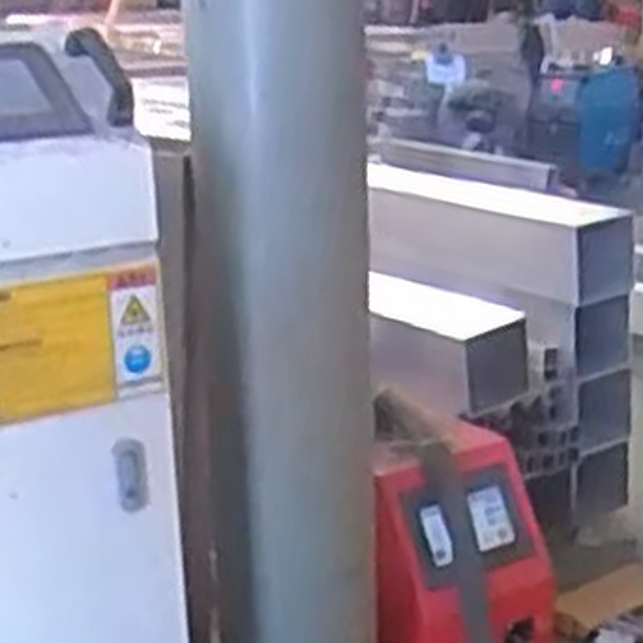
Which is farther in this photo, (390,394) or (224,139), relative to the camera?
(390,394)

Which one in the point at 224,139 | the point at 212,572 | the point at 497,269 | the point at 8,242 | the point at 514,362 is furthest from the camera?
the point at 497,269

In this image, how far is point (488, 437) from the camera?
1.906m

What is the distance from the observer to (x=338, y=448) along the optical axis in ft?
5.414

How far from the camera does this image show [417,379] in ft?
6.629

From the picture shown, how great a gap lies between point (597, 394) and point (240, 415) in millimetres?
757

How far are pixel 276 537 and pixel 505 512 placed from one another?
1.175 feet

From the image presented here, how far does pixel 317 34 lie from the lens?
5.442 ft

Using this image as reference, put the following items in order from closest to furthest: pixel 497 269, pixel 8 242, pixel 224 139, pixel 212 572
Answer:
pixel 8 242 → pixel 224 139 → pixel 212 572 → pixel 497 269

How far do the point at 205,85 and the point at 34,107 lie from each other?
0.807ft

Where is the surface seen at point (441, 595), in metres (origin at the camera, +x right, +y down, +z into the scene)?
(0.164, 0.375, 1.793)

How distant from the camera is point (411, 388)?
6.605 ft

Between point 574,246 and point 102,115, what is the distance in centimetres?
103.0

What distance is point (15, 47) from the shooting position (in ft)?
4.502

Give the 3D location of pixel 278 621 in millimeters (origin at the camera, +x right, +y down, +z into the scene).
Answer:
(-56, 392, 1723)

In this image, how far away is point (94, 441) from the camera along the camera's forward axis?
54.86 inches

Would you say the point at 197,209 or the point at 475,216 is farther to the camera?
the point at 475,216

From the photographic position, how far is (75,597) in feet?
4.530

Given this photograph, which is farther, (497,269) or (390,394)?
(497,269)

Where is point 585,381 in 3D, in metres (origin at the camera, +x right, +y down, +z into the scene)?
(0.441, 0.100, 2.187)

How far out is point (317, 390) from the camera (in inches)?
64.58

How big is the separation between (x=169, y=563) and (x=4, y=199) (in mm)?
430

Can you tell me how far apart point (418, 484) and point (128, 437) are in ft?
1.772
